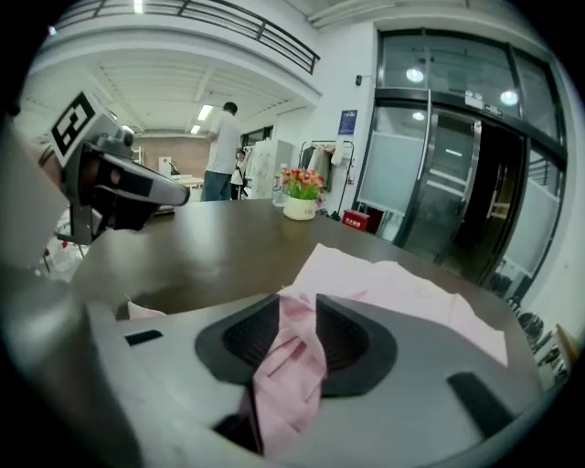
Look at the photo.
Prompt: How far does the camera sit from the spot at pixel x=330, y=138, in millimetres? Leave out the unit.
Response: 2163

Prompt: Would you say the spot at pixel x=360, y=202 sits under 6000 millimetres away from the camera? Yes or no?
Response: yes

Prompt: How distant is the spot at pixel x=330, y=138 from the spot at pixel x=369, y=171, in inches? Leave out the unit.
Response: 36

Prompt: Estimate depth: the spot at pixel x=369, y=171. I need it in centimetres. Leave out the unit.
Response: 213

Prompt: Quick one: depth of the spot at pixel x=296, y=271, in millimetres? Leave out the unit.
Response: 249

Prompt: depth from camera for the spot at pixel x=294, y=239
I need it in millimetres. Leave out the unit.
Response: 369

